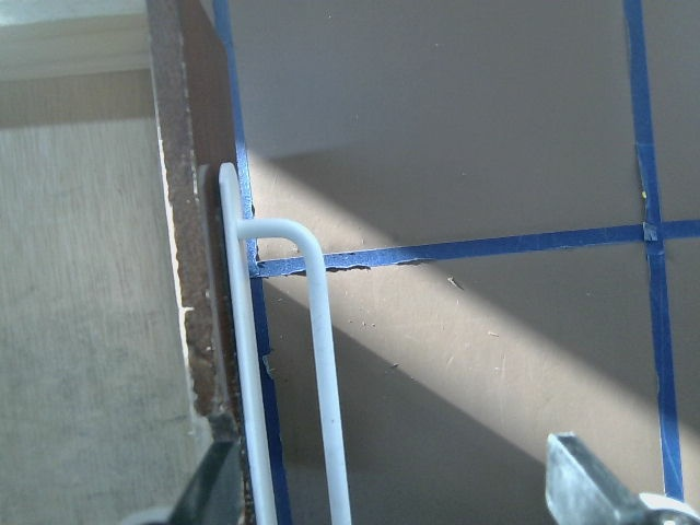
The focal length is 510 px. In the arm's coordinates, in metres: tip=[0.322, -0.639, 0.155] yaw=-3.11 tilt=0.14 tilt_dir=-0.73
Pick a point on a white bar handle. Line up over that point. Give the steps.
White bar handle: pixel (242, 229)
Going straight down, the gripper lands at: (399, 356)
Error right in the picture ≈ -0.049 m
Error up in the picture ≈ 0.071 m
Picture right, in the arm's axes = (cos(yaw), sin(yaw)) = (cos(-3.11), sin(-3.11)) = (-1.000, -0.032)
Picture up, in the arm's axes = (-sin(yaw), cos(yaw)) = (0.032, -1.000)
Move = error right * picture right + error up * picture up = -0.049 * (-1.000, -0.032) + 0.071 * (0.032, -1.000) = (0.051, -0.069) m
Target = tip + move = (0.322, -0.639) + (0.051, -0.069) = (0.373, -0.708) m
Distance to move = sqrt(0.051^2 + (-0.069)^2) = 0.086 m
Lined up already (within 0.02 m)? 0.086 >= 0.02, so no
